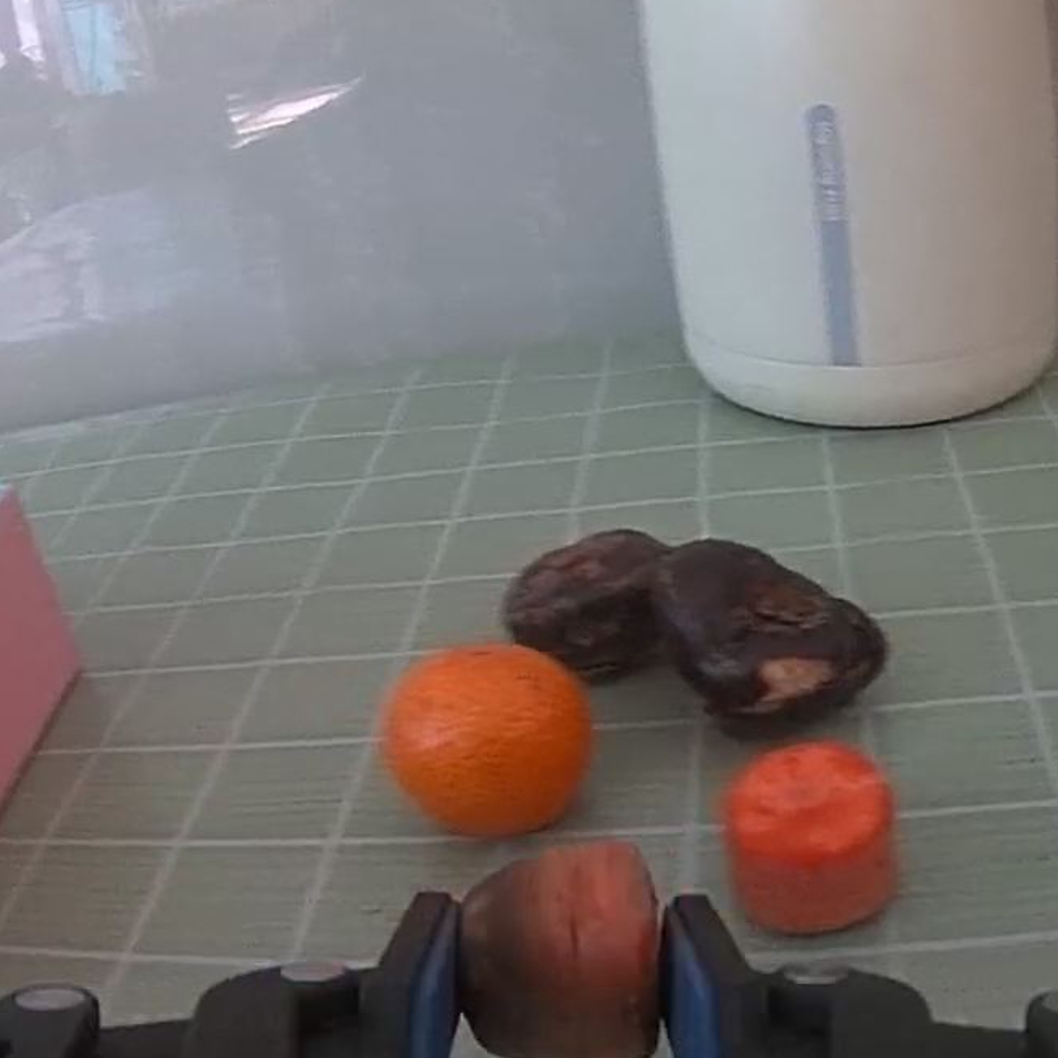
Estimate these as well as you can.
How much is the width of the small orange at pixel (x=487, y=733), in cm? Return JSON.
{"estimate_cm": 4.0}
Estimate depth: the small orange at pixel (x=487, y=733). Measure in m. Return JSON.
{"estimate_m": 0.216}
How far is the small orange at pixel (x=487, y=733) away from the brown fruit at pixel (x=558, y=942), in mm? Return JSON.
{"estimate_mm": 99}
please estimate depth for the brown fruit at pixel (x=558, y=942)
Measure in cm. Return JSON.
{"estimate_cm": 11.9}
